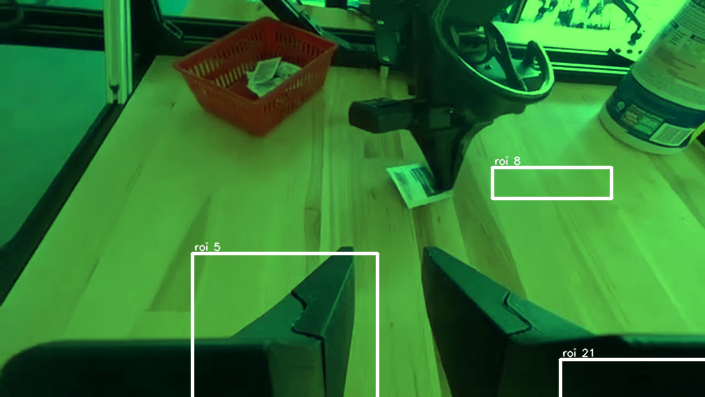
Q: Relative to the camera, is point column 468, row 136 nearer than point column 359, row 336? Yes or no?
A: No
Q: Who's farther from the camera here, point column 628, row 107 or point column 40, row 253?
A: Looking at point column 628, row 107 and point column 40, row 253, the one further back is point column 628, row 107.
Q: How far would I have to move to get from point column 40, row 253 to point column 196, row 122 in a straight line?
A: Point column 40, row 253 and point column 196, row 122 sit about 18.9 cm from each other.
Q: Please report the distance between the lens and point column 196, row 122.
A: Point column 196, row 122 has a depth from the camera of 40.0 cm.
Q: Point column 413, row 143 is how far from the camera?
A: The camera sees point column 413, row 143 at a depth of 41.2 cm.
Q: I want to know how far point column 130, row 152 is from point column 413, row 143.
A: The Euclidean distance from point column 130, row 152 to point column 413, row 143 measures 30.1 cm.
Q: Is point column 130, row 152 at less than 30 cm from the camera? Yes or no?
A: No
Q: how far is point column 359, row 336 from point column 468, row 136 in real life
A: The distance separating point column 468, row 136 and point column 359, row 336 is roughly 19.3 cm.
